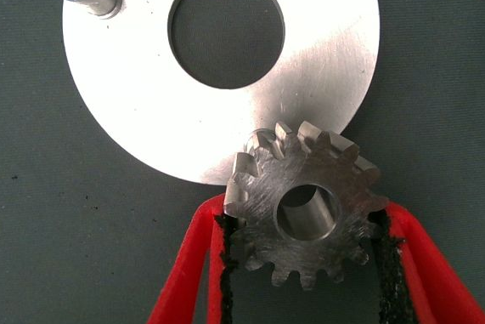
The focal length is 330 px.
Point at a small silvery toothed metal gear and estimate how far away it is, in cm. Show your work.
Pixel: (315, 217)
Endpoints: (277, 285), (327, 132)
Span in the image = √((327 - 277)² + (285 - 132)²) = 161 px
Real span ≈ 4.2 cm
Depth = focal length × real span / span in the image = 330 × 4.2 / 161 = 8.6 cm
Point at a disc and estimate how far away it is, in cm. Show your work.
Pixel: (183, 126)
Endpoints: (66, 52), (376, 52)
Span in the image = 376 - 66 = 310 px
Real span ≈ 13.3 cm
Depth = focal length × real span / span in the image = 330 × 13.3 / 310 = 14.2 cm
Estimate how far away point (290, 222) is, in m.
0.091
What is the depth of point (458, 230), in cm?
17.0
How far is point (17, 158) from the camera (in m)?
0.145
